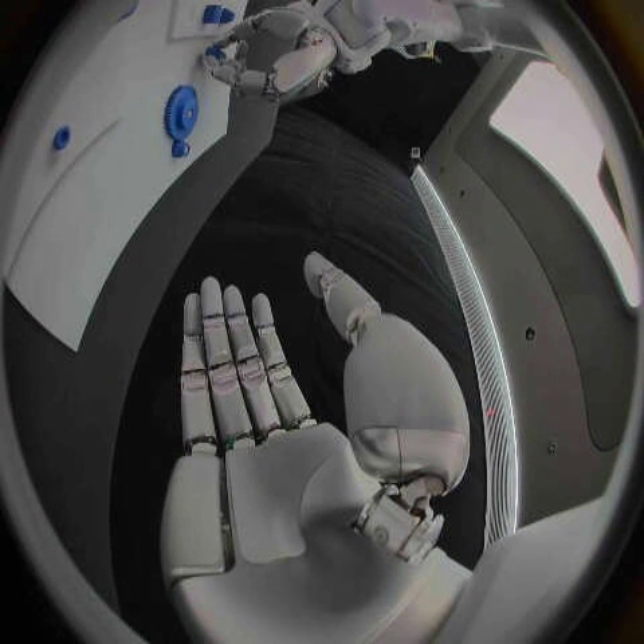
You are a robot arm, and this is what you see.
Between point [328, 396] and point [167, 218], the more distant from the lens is point [328, 396].
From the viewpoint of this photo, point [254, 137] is 17 inches away.
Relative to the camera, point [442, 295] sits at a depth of 54 inches.
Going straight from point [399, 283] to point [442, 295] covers 24 inches.
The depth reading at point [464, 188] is 58 inches.
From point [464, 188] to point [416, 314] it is 66 inches.
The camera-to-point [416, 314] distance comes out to 43 inches.
